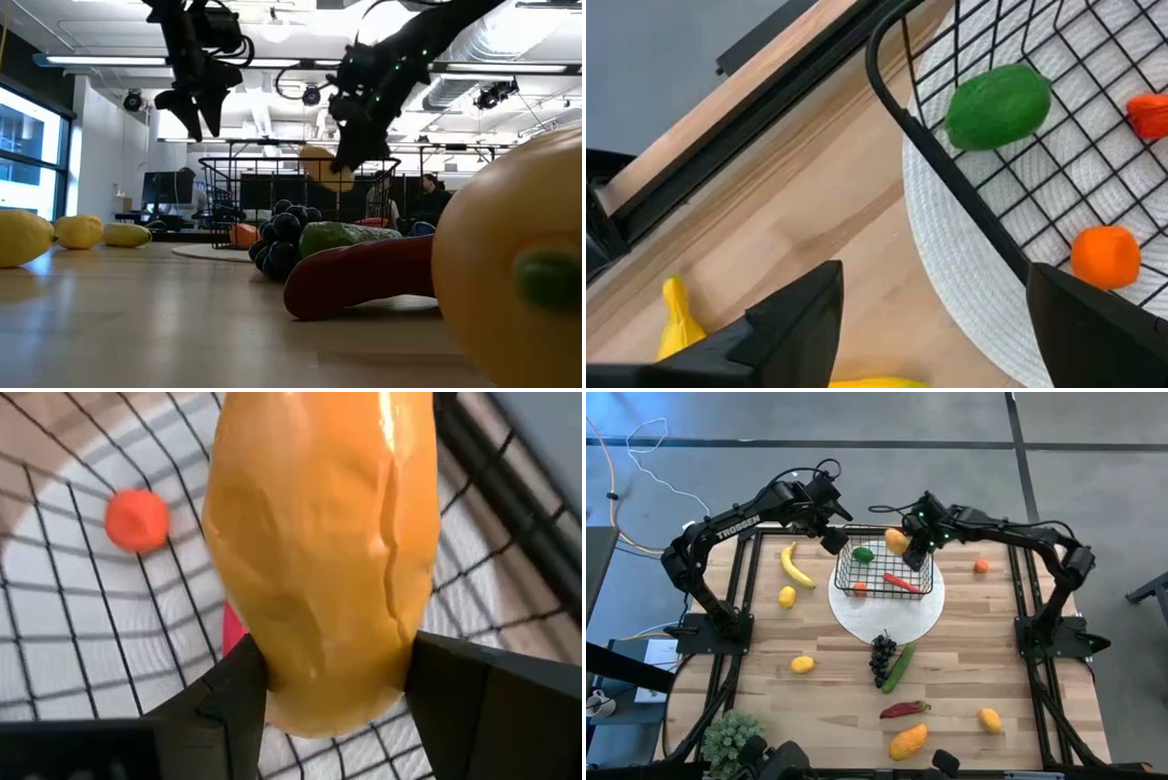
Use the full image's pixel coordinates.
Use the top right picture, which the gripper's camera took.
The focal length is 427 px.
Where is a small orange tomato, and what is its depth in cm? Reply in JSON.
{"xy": [1104, 254], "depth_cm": 26.1}
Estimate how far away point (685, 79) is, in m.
1.135
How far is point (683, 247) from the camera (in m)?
0.293
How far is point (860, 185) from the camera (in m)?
0.294
